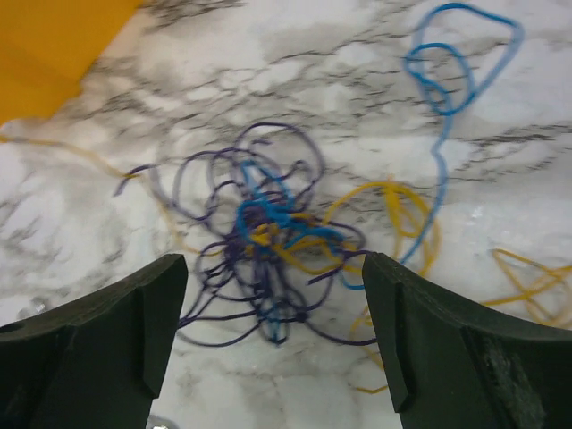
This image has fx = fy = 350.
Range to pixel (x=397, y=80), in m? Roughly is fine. Close to 0.19 m.
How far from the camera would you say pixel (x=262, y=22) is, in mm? 213 mm from the camera.
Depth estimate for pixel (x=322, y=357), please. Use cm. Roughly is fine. 19 cm, roughly.
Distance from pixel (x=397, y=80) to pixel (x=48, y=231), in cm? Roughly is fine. Looks like 25 cm.
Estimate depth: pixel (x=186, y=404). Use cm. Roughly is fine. Close to 21 cm.
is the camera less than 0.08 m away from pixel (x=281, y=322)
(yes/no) No
